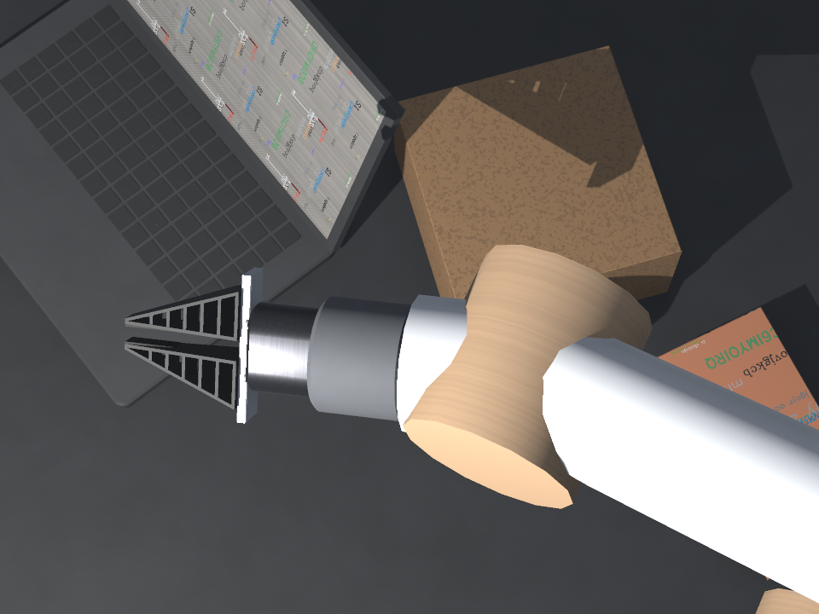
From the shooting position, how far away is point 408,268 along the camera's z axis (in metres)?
1.67

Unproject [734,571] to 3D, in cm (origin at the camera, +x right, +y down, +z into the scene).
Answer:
(25.0, 20.3, 159.6)

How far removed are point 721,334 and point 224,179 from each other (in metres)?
0.42

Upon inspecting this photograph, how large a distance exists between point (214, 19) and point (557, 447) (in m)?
0.60

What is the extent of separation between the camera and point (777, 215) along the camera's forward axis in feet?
5.54

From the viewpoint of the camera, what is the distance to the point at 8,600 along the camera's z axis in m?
1.59

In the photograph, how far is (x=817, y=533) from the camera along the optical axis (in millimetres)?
1061

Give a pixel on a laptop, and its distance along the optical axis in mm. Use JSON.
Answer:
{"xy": [177, 161], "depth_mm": 1689}

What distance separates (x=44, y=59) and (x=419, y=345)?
2.096 feet

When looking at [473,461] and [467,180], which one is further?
[467,180]

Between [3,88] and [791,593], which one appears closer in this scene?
[791,593]

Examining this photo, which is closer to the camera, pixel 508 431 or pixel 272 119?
pixel 508 431

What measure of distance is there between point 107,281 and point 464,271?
11.63 inches

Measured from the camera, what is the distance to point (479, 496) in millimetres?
1614

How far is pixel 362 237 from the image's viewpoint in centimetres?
168.2

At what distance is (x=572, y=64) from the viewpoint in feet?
5.33

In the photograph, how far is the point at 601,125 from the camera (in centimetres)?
160.8

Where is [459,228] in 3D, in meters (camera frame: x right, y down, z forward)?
(0.038, -0.060, 1.582)
